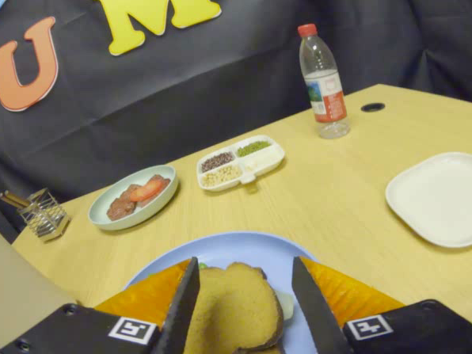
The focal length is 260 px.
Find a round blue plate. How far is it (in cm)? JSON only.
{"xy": [245, 249], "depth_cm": 24.7}
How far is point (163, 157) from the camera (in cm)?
75.5
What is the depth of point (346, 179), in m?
0.34
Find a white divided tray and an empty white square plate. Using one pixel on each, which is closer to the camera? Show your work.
White divided tray: at (276, 159), depth ≈ 44.4 cm
Empty white square plate: at (457, 199), depth ≈ 19.7 cm
Compare the depths: 19.7 < 44.4
Answer: empty white square plate
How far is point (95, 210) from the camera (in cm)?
43.6
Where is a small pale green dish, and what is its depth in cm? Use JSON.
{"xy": [99, 208], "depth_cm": 44.8}
